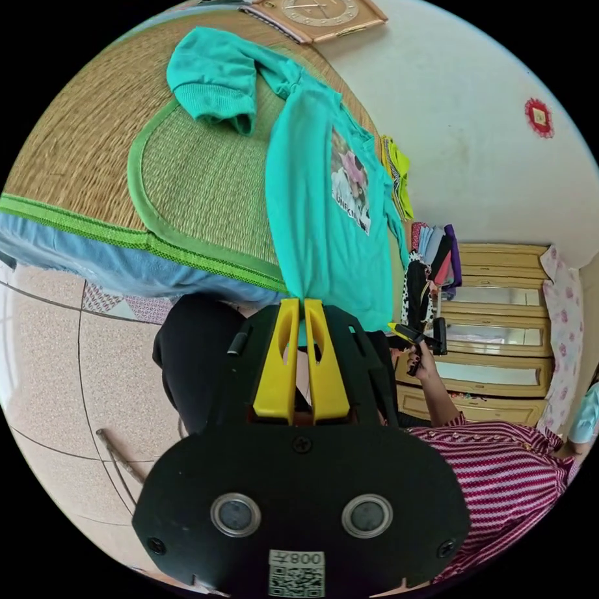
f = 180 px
> the depth at pixel x=454, y=313?
49.7 in
> Can you tell how far pixel x=386, y=160 is from the camera?
24.6 in
> Please tell me the depth of pixel x=455, y=240 as seen from the camera.
41.3 in
> Depth to pixel x=270, y=384, please.
2.7 in
> In this picture, how far from the camera is pixel x=421, y=222?
44.0 in
> Can you tell how far pixel x=173, y=199 is from the camera?
4.8 in
> Could you estimate how far pixel x=354, y=372 is from the camera?
2.9 in
